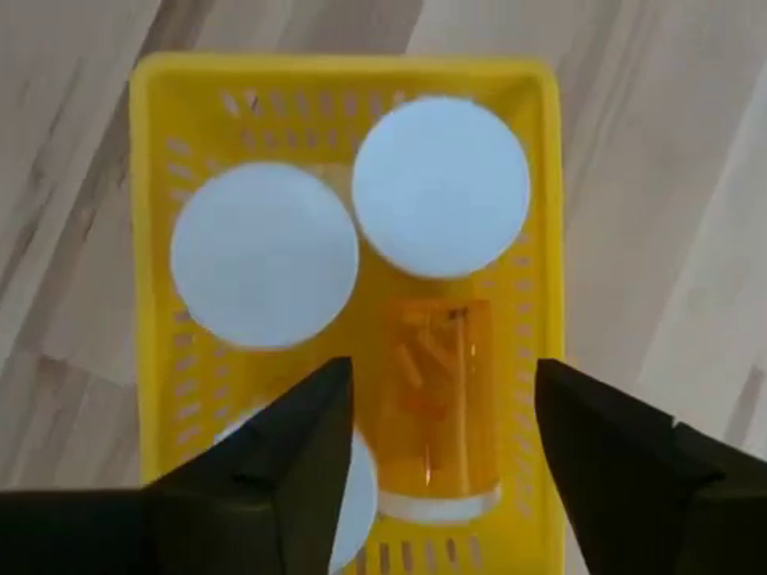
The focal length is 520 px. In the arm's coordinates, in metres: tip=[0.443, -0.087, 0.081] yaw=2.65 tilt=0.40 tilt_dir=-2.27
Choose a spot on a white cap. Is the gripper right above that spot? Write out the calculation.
White cap: at (441, 184)
Spot straight below the gripper: (422, 355)
Offset right in the picture ≈ 0.001 m
Offset up in the picture ≈ 0.045 m
Picture right, in the arm's axes = (cos(yaw), sin(yaw)) = (cos(2.65), sin(2.65)) = (-0.882, 0.472)
Picture up, in the arm's axes = (-sin(yaw), cos(yaw)) = (-0.472, -0.882)
Move = offset right × picture right + offset up × picture up = 0.001 × (-0.882, 0.472) + 0.045 × (-0.472, -0.882) = (-0.022, -0.039) m
Goal = tip + move = (0.443, -0.087) + (-0.022, -0.039) = (0.421, -0.126) m
Distance to move = √((-0.022)² + (-0.039)²) = 0.045 m
Lined up (within 0.02 m)? 0.045 ≥ 0.02, so no
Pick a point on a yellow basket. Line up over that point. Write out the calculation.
Yellow basket: at (227, 111)
Spot straight below the gripper: (422, 355)
Offset right in the picture ≈ -0.057 m
Offset up in the picture ≈ 0.070 m
Picture right, in the arm's axes = (cos(yaw), sin(yaw)) = (cos(2.65), sin(2.65)) = (-0.882, 0.472)
Picture up, in the arm's axes = (-sin(yaw), cos(yaw)) = (-0.472, -0.882)
Move = offset right × picture right + offset up × picture up = -0.057 × (-0.882, 0.472) + 0.070 × (-0.472, -0.882) = (0.017, -0.089) m
Goal = tip + move = (0.443, -0.087) + (0.017, -0.089) = (0.460, -0.176) m
Distance to move = √(0.017² + (-0.089)²) = 0.091 m
Lined up already (within 0.02 m)? 0.091 ≥ 0.02, so no
